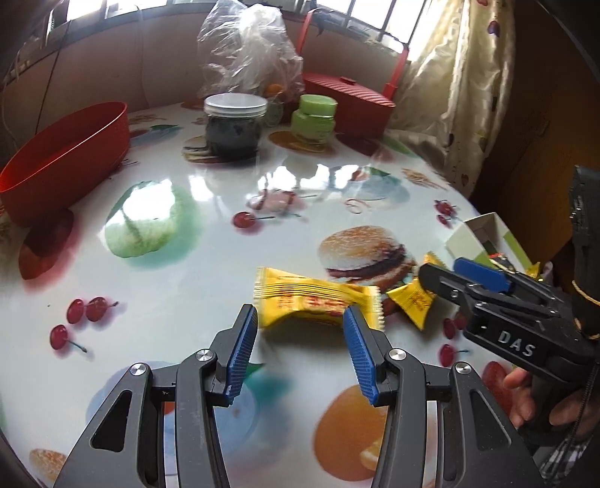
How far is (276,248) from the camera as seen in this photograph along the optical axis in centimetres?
16.8

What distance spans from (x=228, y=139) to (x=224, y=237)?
125 mm

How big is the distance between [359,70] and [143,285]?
26.59 inches

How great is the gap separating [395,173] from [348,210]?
5.69 inches

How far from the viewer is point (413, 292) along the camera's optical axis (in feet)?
0.504

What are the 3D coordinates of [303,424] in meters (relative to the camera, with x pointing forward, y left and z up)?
(0.099, -0.003, -0.093)

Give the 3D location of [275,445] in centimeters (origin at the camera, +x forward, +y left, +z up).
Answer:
(8.8, 1.2, -10.1)

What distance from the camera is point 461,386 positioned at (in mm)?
52

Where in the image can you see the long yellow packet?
(315, 300)

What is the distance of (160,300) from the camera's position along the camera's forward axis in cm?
12.3

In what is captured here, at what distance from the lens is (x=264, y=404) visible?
0.334 feet

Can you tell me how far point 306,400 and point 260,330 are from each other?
49 mm

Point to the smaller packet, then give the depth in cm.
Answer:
(412, 300), 15.1 cm

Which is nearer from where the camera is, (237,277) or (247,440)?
(247,440)

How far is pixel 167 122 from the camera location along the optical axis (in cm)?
26.8

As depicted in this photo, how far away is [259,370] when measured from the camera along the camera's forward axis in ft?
0.372

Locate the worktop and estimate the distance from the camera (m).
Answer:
(210, 263), 0.148 m

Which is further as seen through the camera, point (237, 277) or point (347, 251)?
point (347, 251)

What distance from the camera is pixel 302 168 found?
24.4cm

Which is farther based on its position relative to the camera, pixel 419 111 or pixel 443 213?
pixel 419 111
